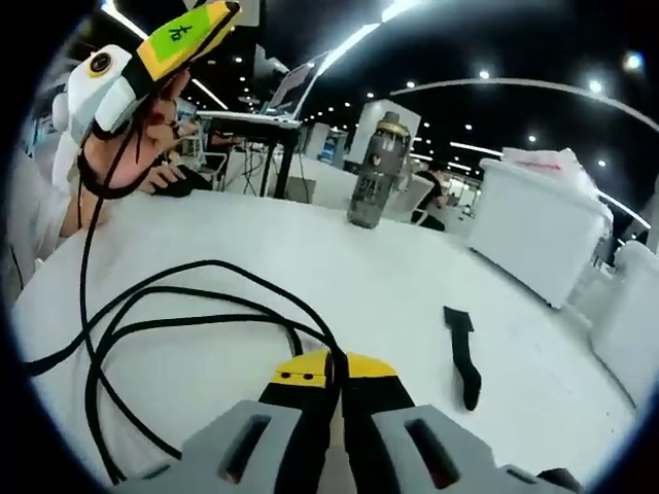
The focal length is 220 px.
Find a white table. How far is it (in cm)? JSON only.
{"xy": [340, 257], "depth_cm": 28.3}
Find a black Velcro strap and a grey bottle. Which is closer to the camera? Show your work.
Black Velcro strap: pixel (463, 355), depth: about 15.4 cm
Grey bottle: pixel (376, 175), depth: about 40.5 cm
Comparison: 15.4 < 40.5
Closer to the camera: black Velcro strap
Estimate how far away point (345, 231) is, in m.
0.395
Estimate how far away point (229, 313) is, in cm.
13.7
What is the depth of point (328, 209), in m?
0.508
